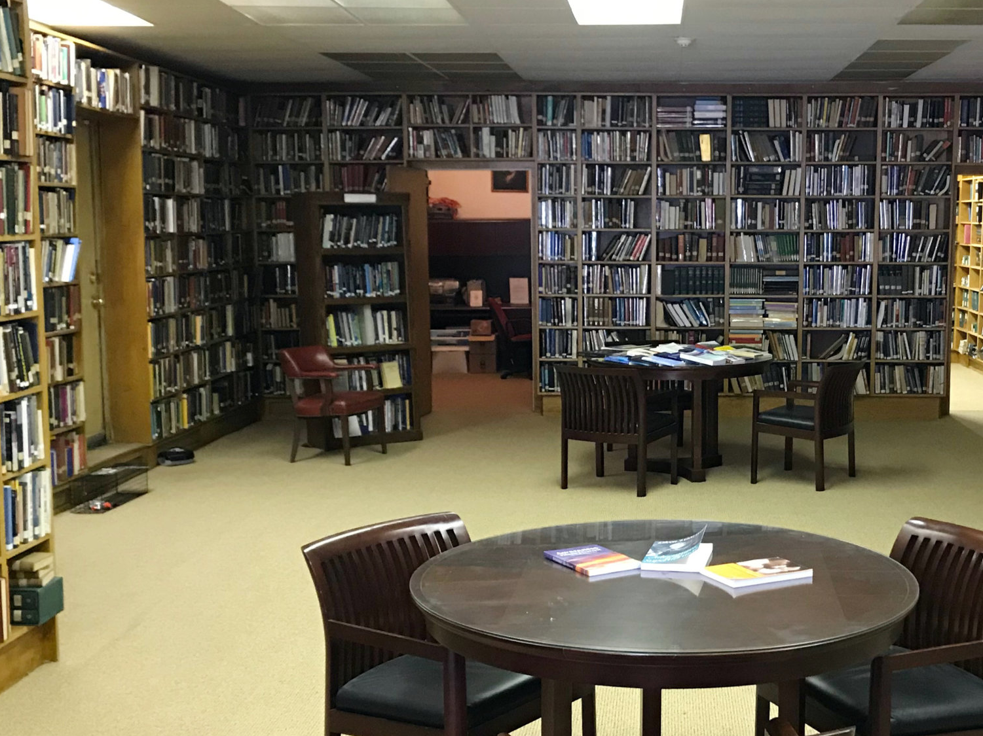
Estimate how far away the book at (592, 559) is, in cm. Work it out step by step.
Opposite edges: (549, 561), (640, 561)
Physical size ~ 22.6 cm
Apparent size = 640 - 549 = 91 px
Focal length ~ 1240 px
Distance = focal length * physical size / apparent size = 1240 * 22.6 / 91 = 308.0 cm
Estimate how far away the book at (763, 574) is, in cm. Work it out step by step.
Opposite edges: (708, 582), (811, 568)
Physical size ~ 24.9 cm
Apparent size = sqrt((811 - 708)**2 + (582 - 568)**2) = 104 px
Distance = focal length * physical size / apparent size = 1240 * 24.9 / 104 = 296.9 cm
